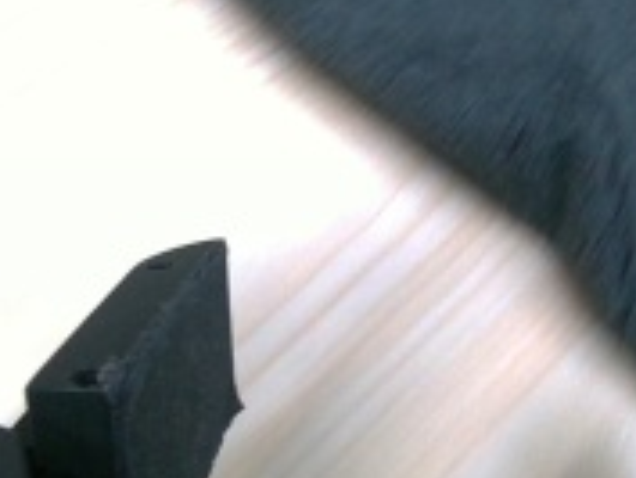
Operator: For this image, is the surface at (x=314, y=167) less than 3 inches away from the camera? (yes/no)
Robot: No.
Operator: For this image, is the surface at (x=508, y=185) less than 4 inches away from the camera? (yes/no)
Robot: No.
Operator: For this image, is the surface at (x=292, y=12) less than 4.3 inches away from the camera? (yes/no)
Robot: No.
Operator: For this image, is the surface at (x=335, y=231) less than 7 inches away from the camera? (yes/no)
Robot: Yes.
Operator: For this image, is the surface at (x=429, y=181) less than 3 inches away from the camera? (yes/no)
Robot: No.
